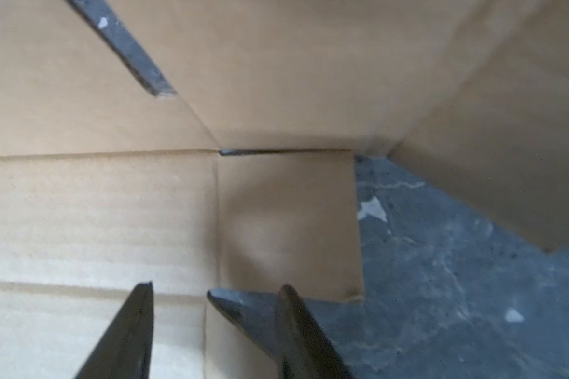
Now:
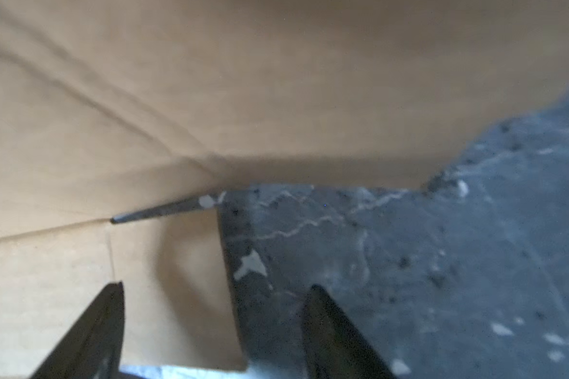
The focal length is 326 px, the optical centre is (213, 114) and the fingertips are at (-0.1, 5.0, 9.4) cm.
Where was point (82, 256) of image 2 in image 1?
[186, 182]
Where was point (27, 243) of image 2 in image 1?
[123, 162]
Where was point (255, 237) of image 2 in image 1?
[378, 185]
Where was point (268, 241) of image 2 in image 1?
[391, 190]
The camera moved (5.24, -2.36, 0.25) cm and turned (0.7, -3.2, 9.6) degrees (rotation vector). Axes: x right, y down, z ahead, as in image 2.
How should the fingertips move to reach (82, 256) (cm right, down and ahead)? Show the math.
Same point in image 1: (186, 182)
Lens distortion: small
With the camera's turn undone = (186, 182) rotated by (-0.7, 3.2, -9.6) degrees = (216, 188)
Disparity in x = 216 - 82 = 134 px
Pixels from centre = 216 - 213 = 3 px
Depth = (focal length · move right - pixels from centre · move ahead) / disparity = (326 · 5.24 - 3 · 0.25) / 134 = (1708.24 - 0.75) / 134 = 1707.49 / 134 = 12.7 cm
Right of the camera ≈ -5.1 cm
Down from the camera ≈ 5.2 cm
From the fingertips = (right, down, depth) - fingertips = (-5.1, 5.2, 12.7) - (-0.1, 5.0, 9.4) = (-5.0, 0.2, 3.3) cm
Would the fingertips close on that exact spot? no
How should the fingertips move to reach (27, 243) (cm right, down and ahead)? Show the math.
Same point in image 1: (123, 162)
Lens distortion: small
With the camera's turn undone = (123, 162) rotated by (-0.7, 3.2, -9.6) degrees = (152, 178)
Disparity in x = 152 - 27 = 125 px
Pixels from centre = 152 - 213 = -61 px
Depth = (focal length · move right - pixels from centre · move ahead) / disparity = (326 · 5.24 - (-61) · 0.25) / 125 = (1708.24 - (-15.25)) / 125 = 1723.49 / 125 = 13.8 cm
Right of the camera ≈ -7.8 cm
Down from the camera ≈ 5.1 cm
From the fingertips = (right, down, depth) - fingertips = (-7.8, 5.1, 13.8) - (-0.1, 5.0, 9.4) = (-7.7, 0.1, 4.4) cm
Would the fingertips close on that exact spot? no
